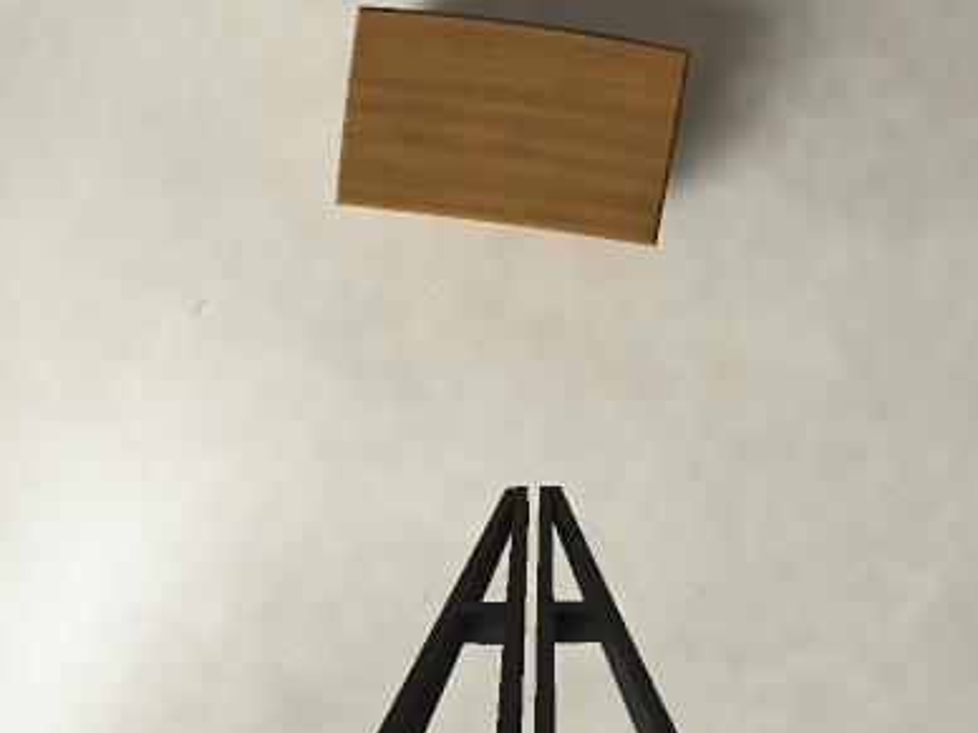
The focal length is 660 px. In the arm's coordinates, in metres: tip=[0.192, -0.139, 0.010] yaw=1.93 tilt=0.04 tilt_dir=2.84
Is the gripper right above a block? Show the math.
Block: pixel (510, 122)
Spot straight below the gripper: (533, 357)
Offset right in the image ≈ -0.003 m
Offset up in the image ≈ 0.050 m
Image right, in the arm's axes = (cos(yaw), sin(yaw)) = (cos(1.93), sin(1.93)) = (-0.352, 0.936)
Image up, in the arm's axes = (-sin(yaw), cos(yaw)) = (-0.936, -0.352)
Move = offset right · image right + offset up · image up = -0.003 · (-0.352, 0.936) + 0.050 · (-0.936, -0.352) = (-0.046, -0.020) m
New position = tip + move = (0.192, -0.139) + (-0.046, -0.020) = (0.146, -0.159) m
Distance to move = √((-0.046)² + (-0.020)²) = 0.050 m
Lined up (within 0.02 m)? 0.050 ≥ 0.02, so no
